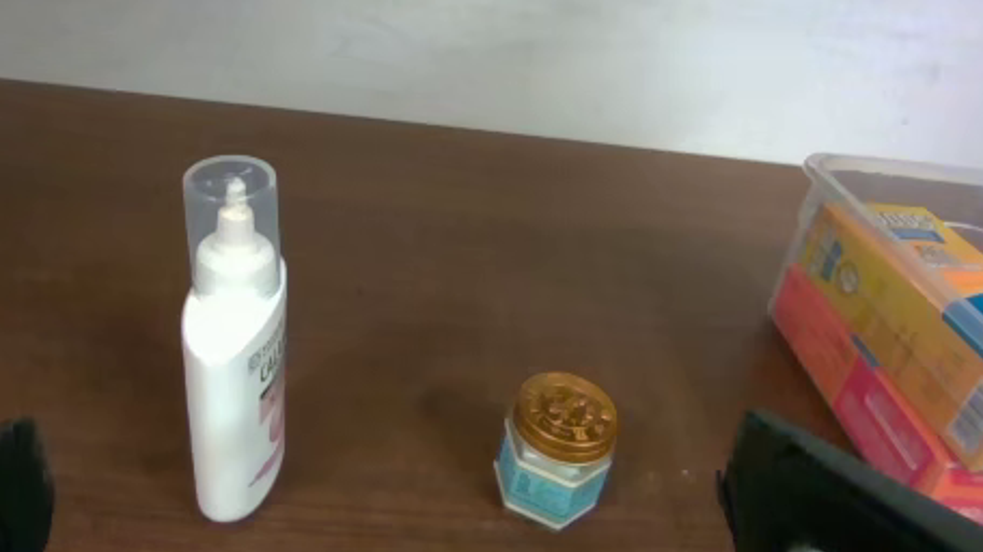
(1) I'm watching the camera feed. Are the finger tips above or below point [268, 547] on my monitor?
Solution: In the picture, the finger tips are above point [268, 547].
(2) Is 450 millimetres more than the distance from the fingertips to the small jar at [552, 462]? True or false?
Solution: True.
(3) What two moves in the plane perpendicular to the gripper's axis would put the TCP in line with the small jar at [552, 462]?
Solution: You'd move 61 millimetres right and 133 millimetres down.
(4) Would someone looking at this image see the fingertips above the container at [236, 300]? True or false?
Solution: False.
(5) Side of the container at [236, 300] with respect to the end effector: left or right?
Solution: Pretty sure it's left.
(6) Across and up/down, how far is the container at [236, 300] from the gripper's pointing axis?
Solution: The gripper should go 51 millimetres left and 57 millimetres down.
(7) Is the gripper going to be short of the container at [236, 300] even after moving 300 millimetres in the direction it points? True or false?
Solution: False.
